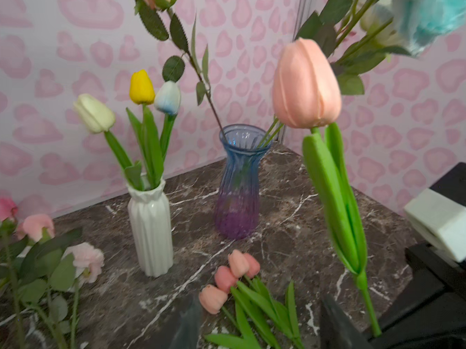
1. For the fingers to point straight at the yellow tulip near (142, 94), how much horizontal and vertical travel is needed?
Left 16.0cm; up 3.6cm.
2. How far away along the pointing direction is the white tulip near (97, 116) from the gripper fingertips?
20.4cm.
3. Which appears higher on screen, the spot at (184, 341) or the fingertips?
The fingertips.
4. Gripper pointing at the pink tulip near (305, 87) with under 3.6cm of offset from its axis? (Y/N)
N.
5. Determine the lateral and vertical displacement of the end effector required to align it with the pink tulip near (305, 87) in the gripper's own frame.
Right 2.4cm; up 7.2cm.
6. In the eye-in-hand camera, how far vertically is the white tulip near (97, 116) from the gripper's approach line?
Up 2.4cm.
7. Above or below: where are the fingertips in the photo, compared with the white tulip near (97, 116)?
Below.
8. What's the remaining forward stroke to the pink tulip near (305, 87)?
6.2cm.
